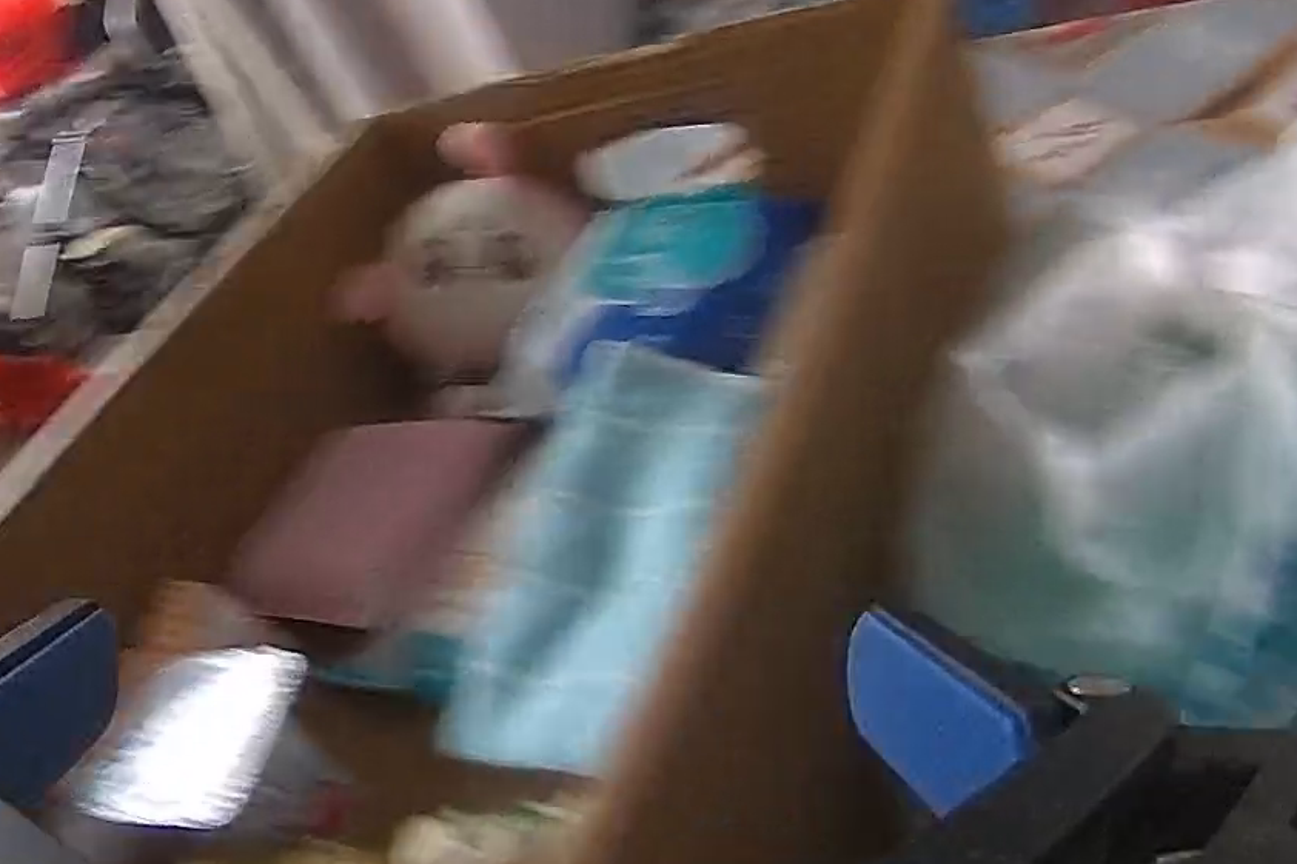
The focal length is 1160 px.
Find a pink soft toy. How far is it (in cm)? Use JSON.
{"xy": [476, 248], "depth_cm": 49.0}
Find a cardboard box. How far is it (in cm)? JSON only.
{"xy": [741, 790], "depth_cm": 19.9}
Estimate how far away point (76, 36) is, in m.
1.956
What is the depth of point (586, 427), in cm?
36.3
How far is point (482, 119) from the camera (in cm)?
52.3
